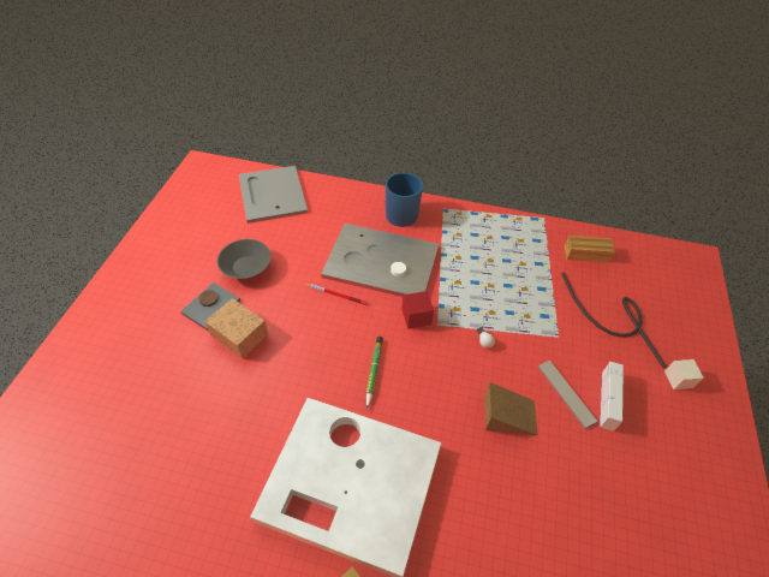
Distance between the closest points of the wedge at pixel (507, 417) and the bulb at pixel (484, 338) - 0.08 meters
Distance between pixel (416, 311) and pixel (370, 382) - 0.14 meters
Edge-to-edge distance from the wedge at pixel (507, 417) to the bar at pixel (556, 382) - 0.04 meters
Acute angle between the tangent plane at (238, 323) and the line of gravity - 90 degrees
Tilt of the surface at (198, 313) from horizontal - 2 degrees
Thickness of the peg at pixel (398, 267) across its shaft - 0.03 meters
